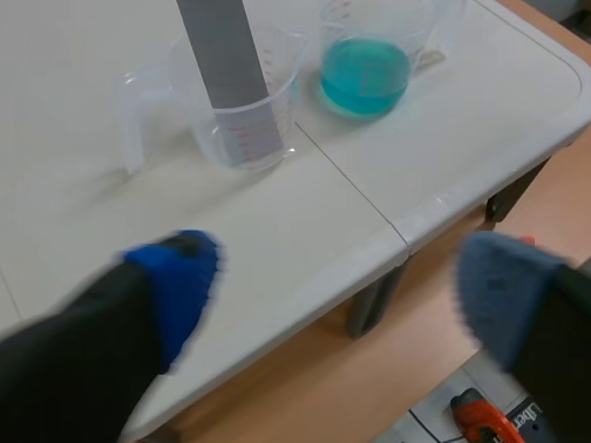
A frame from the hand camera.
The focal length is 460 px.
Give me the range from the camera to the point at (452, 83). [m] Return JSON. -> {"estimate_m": 0.430}
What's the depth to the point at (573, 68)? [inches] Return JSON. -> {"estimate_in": 17.4}
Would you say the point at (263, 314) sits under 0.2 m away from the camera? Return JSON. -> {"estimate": false}
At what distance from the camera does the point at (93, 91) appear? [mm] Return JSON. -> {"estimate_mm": 420}
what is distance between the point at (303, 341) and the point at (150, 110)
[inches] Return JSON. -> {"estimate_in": 11.8}
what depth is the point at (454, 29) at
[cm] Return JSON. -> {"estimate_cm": 46.3}
